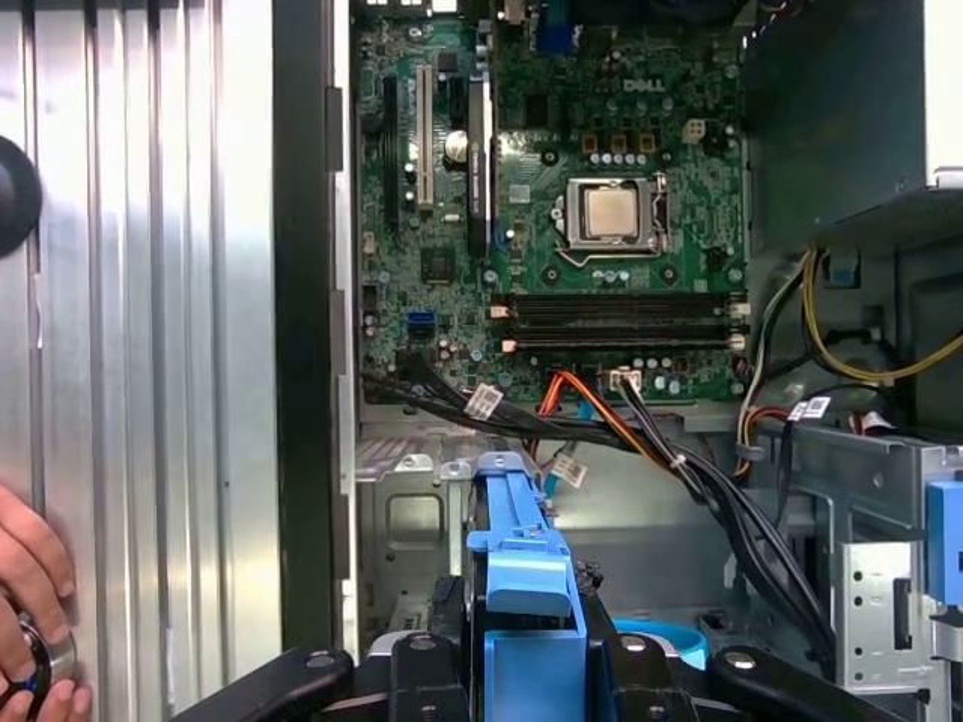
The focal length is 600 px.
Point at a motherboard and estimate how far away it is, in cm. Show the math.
Position in the image: (549, 194)
Edges: (549, 36), (552, 369)
Apparent size = √((552 - 549)² + (369 - 36)²) = 333 px
True size ≈ 20.7 cm
Distance = focal length × true size / apparent size = 600 × 20.7 / 333 = 37.3 cm
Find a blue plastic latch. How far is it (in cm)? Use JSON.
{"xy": [530, 563], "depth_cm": 12.4}
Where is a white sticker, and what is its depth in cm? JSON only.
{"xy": [486, 397], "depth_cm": 30.3}
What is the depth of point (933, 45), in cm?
23.9
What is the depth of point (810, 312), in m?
0.36
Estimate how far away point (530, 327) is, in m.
0.36
